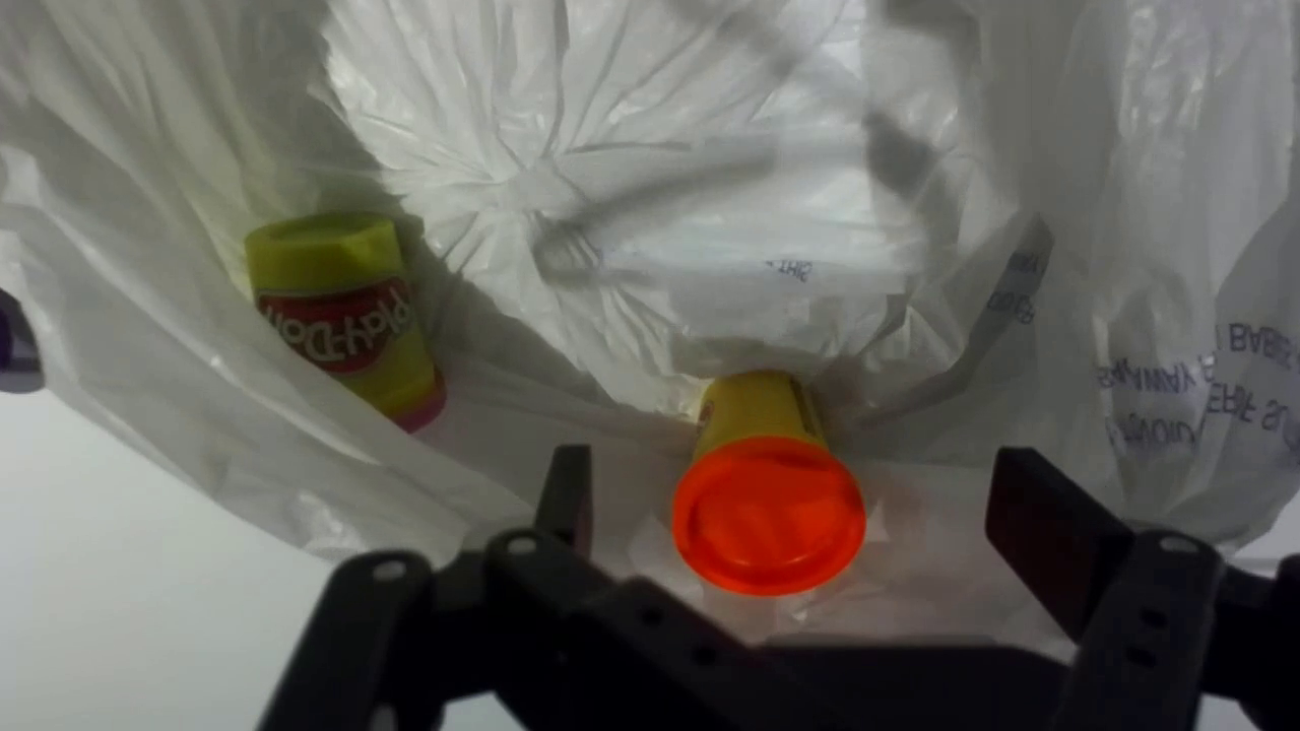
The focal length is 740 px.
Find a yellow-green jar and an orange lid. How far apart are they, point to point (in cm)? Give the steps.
Yellow-green jar: pixel (330, 293), depth ≈ 18.9 cm
Orange lid: pixel (768, 519), depth ≈ 19.9 cm
Offset in the image plane ≈ 12.7 cm
Depth offset = 19.9 − 18.9 = 1.0 cm
Total distance = √(offset in the image plane² + depth offset²) = √(12.7² + 1.0²) = 12.7 cm
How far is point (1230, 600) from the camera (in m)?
0.111
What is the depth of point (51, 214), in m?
0.135
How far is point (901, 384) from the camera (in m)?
0.223
